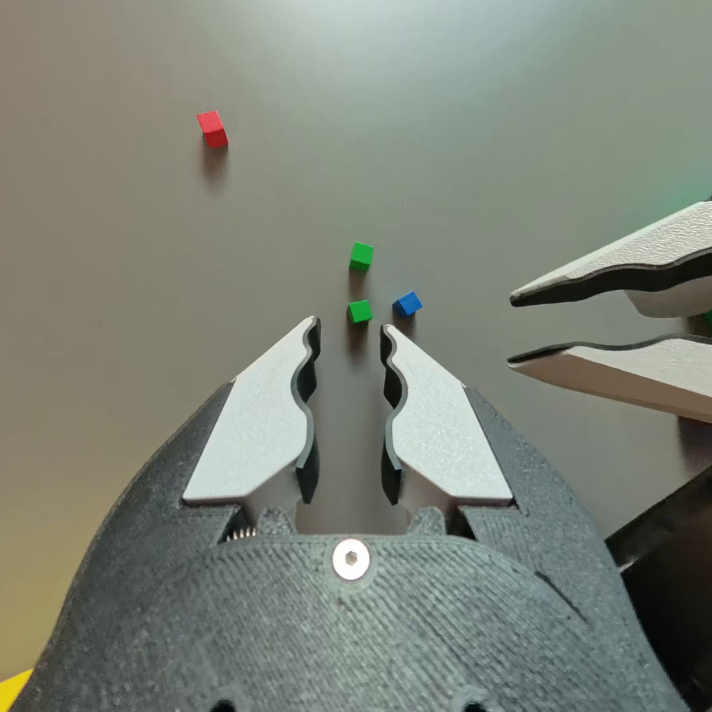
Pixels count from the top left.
Of the two, the spot at (x=343, y=308) and the spot at (x=535, y=358), which one is farther back? Reply in plain English.
The spot at (x=343, y=308) is deeper.
camera to the spot at (x=462, y=466) distance pls
I need it in millimeters. Reply in plain English.
70 mm from the camera.
For this image, determine the depth of the spot at (x=342, y=22). I need it in millimeters. Reply in plain English.
It's roughly 172 mm from the lens.
Out of the spot at (x=560, y=299) and the spot at (x=685, y=323), which one is the farther away? Reply in plain English.
The spot at (x=685, y=323) is more distant.
Find the distance between the spot at (x=78, y=460) and the camera. I need it in millimeters. Reply in plain English.
136 mm.
